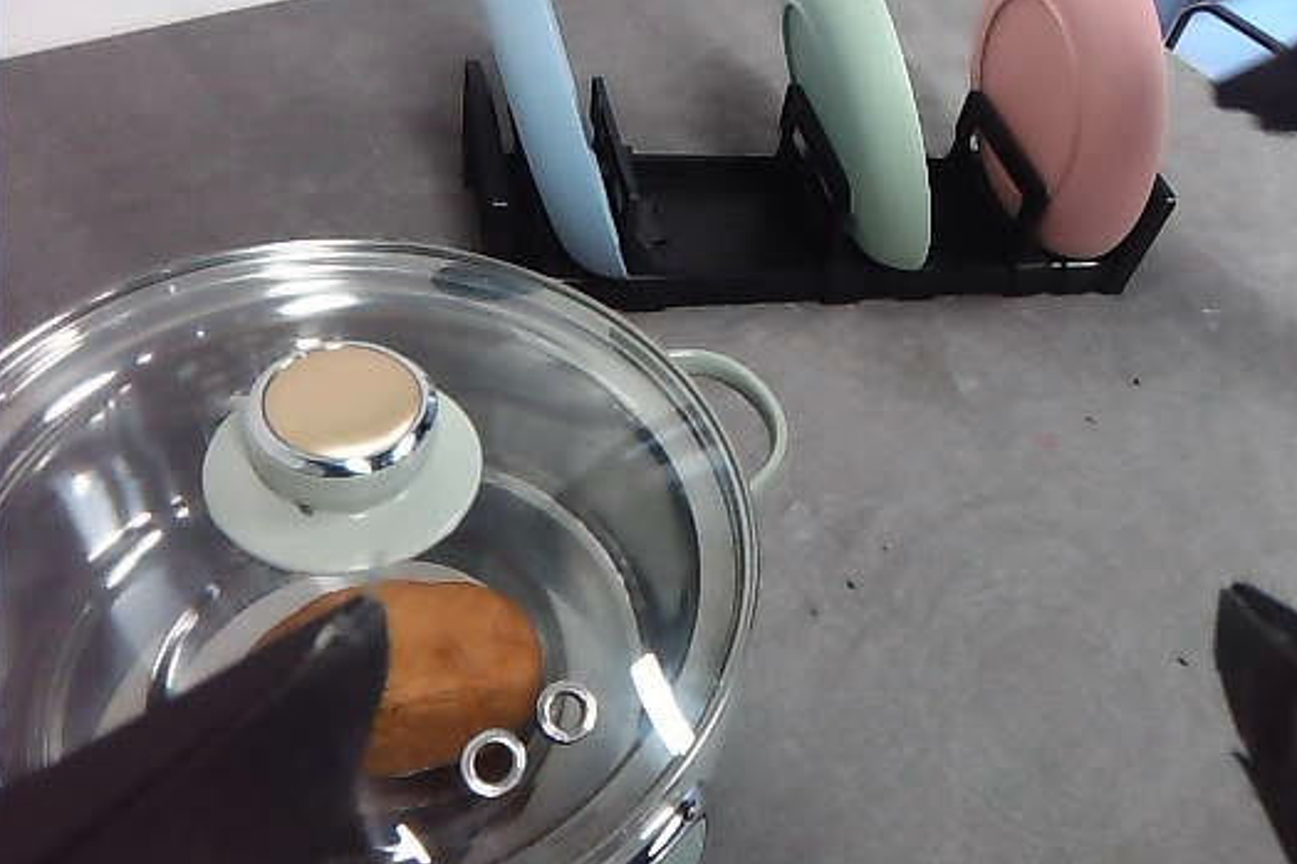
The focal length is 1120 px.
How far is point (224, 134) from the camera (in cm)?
63.9
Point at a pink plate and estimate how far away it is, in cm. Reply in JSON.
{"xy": [1068, 53], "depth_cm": 60.8}
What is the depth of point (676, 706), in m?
0.327
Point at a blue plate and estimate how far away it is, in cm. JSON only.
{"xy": [528, 43], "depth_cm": 47.3}
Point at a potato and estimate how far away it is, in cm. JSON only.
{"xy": [464, 647], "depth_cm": 35.9}
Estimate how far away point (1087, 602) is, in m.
0.553
